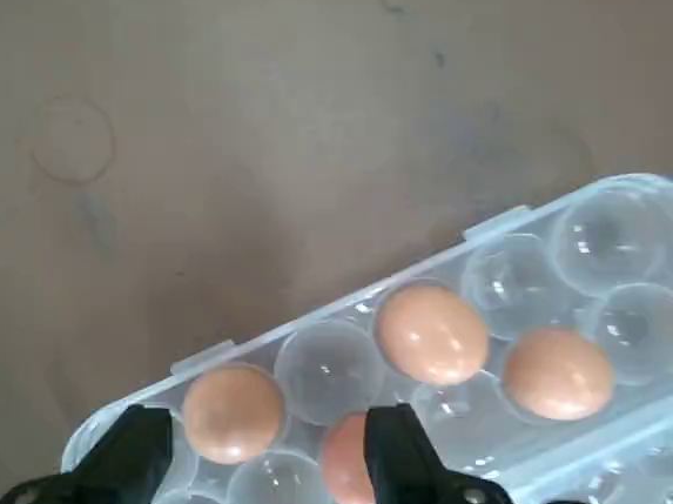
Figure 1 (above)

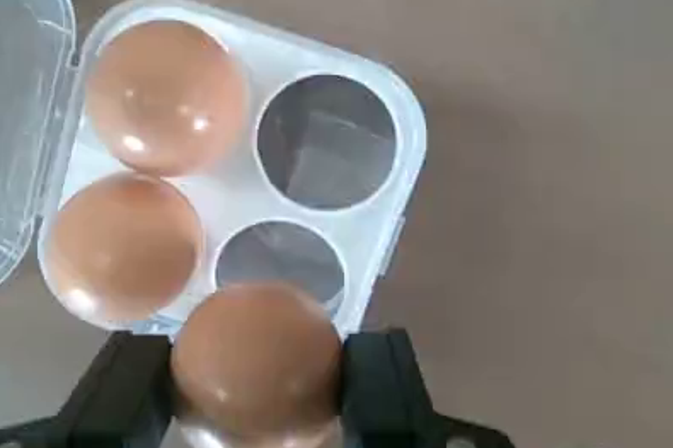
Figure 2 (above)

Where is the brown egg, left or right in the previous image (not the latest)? left
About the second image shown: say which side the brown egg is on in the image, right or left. left
